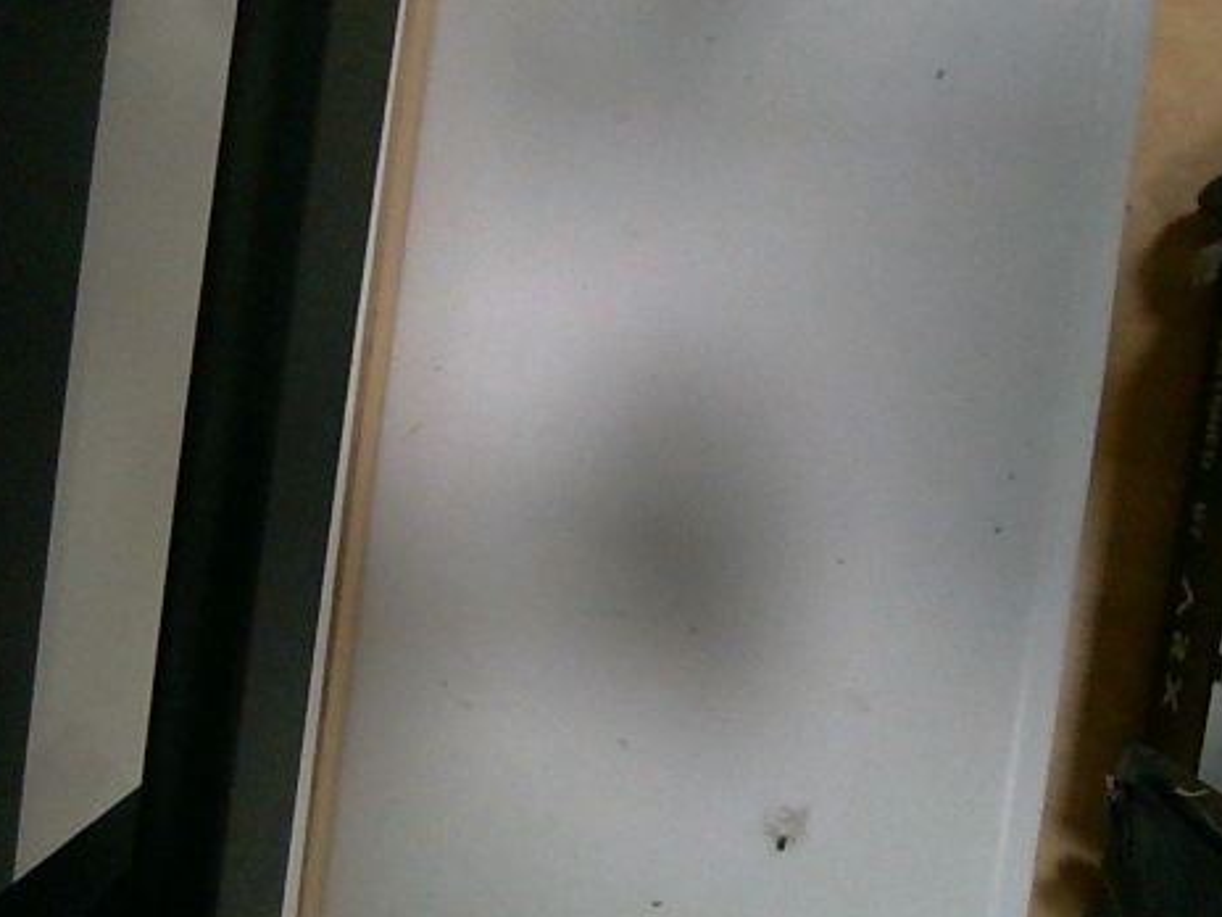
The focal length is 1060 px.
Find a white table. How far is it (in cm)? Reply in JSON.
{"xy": [707, 530], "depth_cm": 23.2}
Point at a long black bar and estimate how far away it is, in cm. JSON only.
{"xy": [291, 396], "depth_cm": 7.4}
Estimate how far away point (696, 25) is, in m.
0.228
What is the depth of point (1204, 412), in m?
0.847
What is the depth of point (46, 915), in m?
0.072
